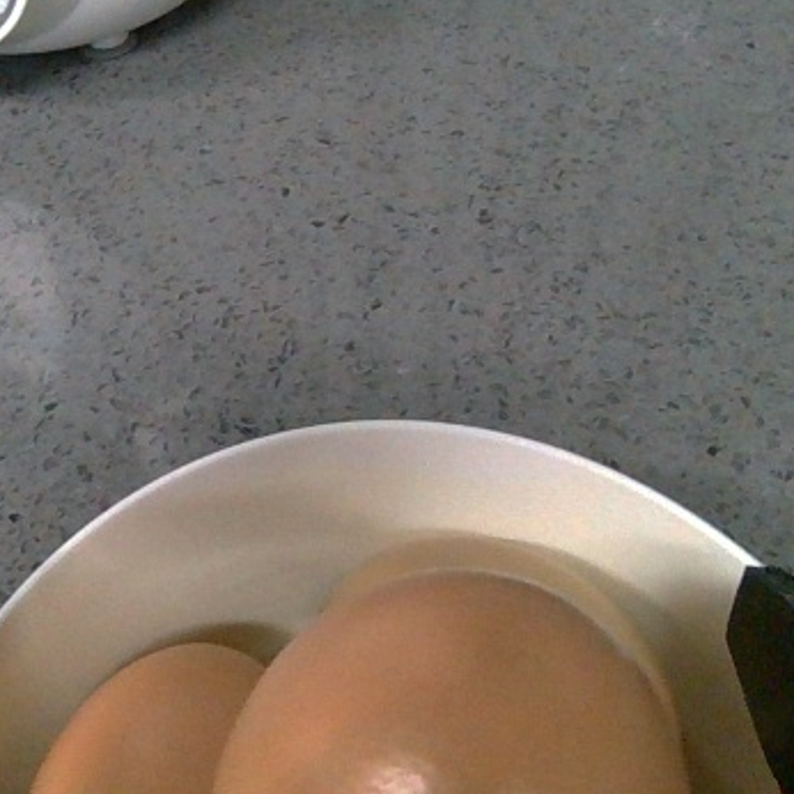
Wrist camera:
Of the two upright gridlines in a rule-of-thirds overlay, which one, left or right, is closer to the white bowl located at (235, 547)?
=> Left.
If the white bowl located at (235, 547) were dragged vertically to the bottom of the photo, would the bottom-right quarter contain it?
=> No.
